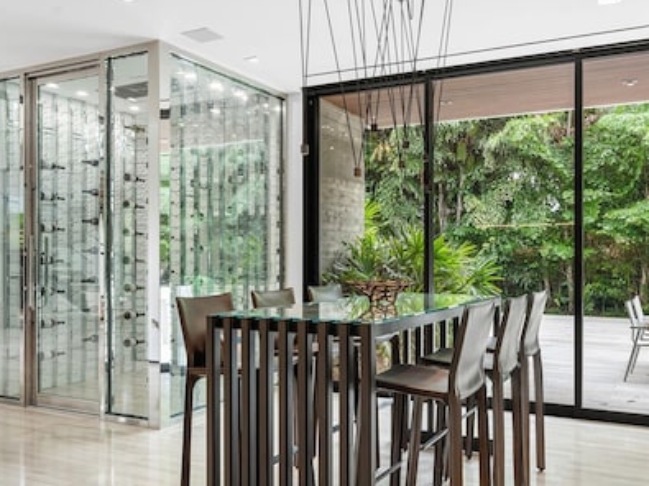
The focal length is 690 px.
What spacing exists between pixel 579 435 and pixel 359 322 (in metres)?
2.95

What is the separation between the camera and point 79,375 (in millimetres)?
5367

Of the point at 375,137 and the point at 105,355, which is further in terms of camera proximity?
the point at 375,137

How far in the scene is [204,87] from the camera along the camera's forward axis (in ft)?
18.0

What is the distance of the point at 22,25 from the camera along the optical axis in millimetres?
4514

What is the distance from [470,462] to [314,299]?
1320 mm

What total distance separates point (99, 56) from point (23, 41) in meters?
0.56

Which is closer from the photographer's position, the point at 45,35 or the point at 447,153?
the point at 45,35

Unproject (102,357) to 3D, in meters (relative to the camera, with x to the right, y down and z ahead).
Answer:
(-1.69, 0.87, 5.18)

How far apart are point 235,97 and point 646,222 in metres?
3.32

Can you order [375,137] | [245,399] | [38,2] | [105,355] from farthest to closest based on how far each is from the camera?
[375,137] > [105,355] > [38,2] > [245,399]

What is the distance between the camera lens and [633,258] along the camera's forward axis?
5.15 meters

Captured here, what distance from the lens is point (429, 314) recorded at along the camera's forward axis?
3.00 m

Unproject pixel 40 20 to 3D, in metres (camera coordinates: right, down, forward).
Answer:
(-1.83, -1.43, 4.43)

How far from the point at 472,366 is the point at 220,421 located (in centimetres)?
111

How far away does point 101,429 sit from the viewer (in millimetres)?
4844

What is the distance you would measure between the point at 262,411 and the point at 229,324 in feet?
1.20

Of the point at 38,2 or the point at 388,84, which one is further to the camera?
the point at 388,84

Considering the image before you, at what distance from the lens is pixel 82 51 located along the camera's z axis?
204 inches

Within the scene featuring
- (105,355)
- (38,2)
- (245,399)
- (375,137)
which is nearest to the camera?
(245,399)

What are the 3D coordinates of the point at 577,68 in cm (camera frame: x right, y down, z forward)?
(188, -130, 530)

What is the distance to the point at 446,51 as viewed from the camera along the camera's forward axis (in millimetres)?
5233

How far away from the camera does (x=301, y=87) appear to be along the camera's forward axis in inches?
245
